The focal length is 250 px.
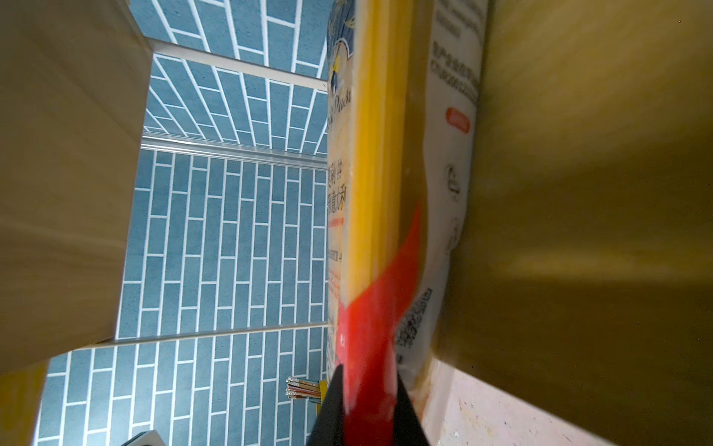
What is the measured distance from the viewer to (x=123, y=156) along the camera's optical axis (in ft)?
0.553

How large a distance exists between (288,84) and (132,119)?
320 millimetres

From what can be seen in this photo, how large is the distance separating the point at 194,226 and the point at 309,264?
0.317 meters

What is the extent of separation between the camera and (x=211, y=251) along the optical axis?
0.669 m

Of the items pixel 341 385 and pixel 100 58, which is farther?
pixel 100 58

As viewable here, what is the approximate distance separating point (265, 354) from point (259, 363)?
2.5 centimetres

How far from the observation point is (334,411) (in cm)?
6.3

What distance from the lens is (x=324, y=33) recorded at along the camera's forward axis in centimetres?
34.0

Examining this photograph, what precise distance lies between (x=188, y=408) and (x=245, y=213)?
0.476 m

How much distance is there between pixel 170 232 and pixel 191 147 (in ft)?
0.701

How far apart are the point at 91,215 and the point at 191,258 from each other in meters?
0.590

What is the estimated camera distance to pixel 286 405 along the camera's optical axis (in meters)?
0.701

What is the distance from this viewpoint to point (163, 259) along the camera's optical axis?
0.632m

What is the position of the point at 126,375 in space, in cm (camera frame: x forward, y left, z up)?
(58.9, 55.5, -31.3)

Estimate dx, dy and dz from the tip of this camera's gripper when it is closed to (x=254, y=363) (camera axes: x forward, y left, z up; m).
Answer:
(0.588, 0.291, -0.281)

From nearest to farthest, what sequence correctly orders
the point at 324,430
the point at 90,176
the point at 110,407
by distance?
the point at 324,430 < the point at 90,176 < the point at 110,407

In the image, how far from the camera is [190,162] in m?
0.669

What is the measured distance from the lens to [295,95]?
18.64 inches

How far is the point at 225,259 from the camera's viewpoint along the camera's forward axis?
0.678 m

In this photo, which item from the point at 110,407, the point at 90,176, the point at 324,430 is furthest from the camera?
the point at 110,407

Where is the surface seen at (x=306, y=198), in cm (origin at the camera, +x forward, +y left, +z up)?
(76.2, 16.7, 9.6)

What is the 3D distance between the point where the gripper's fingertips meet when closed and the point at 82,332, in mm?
159

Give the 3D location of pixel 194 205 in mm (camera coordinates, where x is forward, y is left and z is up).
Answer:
(664, 443, 67)

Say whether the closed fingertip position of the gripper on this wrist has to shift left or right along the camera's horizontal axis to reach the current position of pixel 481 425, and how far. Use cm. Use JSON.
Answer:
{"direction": "right", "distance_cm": 13.5}

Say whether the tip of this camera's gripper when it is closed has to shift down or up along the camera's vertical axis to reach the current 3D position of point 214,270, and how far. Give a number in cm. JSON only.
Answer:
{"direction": "down", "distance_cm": 4.3}

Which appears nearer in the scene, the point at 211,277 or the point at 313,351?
the point at 211,277

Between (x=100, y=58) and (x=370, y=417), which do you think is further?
(x=100, y=58)
